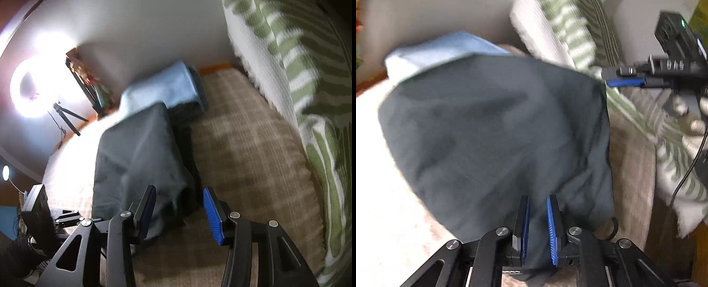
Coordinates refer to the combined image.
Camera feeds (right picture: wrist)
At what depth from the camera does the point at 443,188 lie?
115mm

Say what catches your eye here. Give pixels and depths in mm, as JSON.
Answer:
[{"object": "folded light blue cloth", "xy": [442, 51], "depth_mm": 269}, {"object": "dark grey pants", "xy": [494, 130], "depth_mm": 150}]

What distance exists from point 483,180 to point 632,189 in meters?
0.22

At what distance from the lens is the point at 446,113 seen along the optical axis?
5.78 inches

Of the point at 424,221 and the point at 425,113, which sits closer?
the point at 424,221

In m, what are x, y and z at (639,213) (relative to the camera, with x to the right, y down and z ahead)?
(0.160, 0.101, 0.186)

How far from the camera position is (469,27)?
0.40 meters

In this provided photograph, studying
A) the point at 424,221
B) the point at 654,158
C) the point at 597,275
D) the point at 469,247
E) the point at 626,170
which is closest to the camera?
the point at 597,275

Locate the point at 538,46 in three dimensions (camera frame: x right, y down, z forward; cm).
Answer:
(1.6, -31.8, 46.4)

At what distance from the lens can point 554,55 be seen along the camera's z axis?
461 mm

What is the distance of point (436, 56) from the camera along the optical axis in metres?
0.25

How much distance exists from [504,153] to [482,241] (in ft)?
0.28

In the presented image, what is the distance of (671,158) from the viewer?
0.34m

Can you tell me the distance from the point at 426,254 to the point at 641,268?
14.8 cm

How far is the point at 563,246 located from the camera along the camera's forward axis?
65mm

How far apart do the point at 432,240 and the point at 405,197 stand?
1.89 inches

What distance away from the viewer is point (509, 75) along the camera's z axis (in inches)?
7.58
